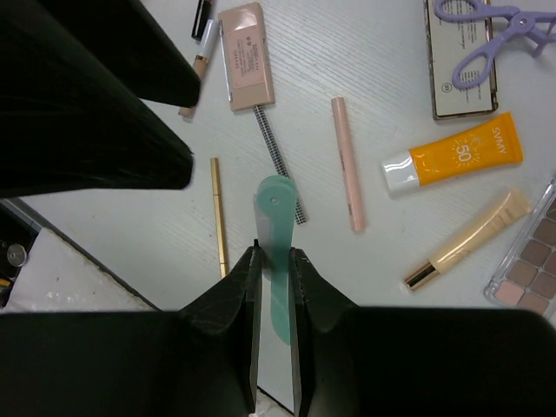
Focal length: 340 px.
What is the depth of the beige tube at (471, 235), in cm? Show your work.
Actual size ≈ 12.6 cm
Edges: (405, 283), (525, 198)
Size in the image = √((525 − 405)² + (283 − 198)²) = 147 px
Distance = focal length × actual size / size in the image = 340 × 12.6 / 147 = 29.1 cm
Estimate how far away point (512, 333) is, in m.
0.03
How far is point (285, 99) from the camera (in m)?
0.35
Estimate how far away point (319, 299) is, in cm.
8.7
